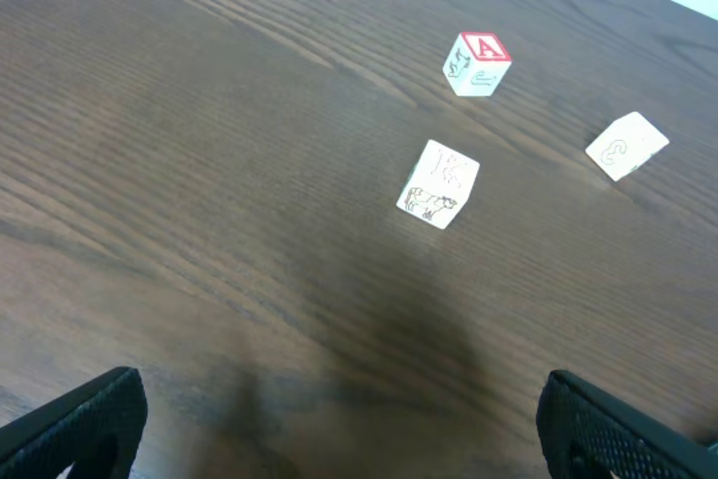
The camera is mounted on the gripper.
Operator: For someone opposite the camera, to bring the cube at 632,140 closer to the block at 436,192, should I say move it to your right or left?
A) right B) left
Robot: A
Operator: One person says the block at 436,192 is left of the cube at 632,140 in the camera view; another says right. Which word did the mistaken person use: right or left?
A) right B) left
Robot: A
